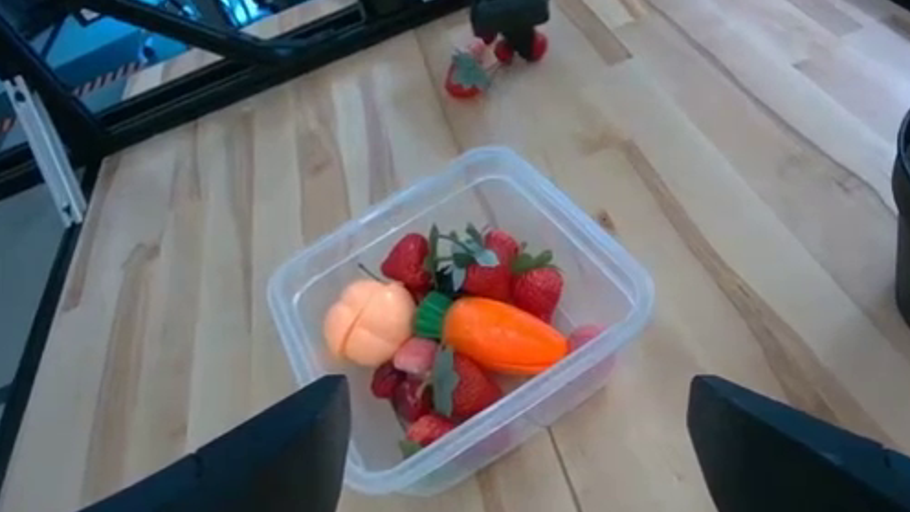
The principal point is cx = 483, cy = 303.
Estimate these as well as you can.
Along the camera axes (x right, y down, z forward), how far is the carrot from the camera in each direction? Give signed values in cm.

(0.2, 1.4, 32.2)

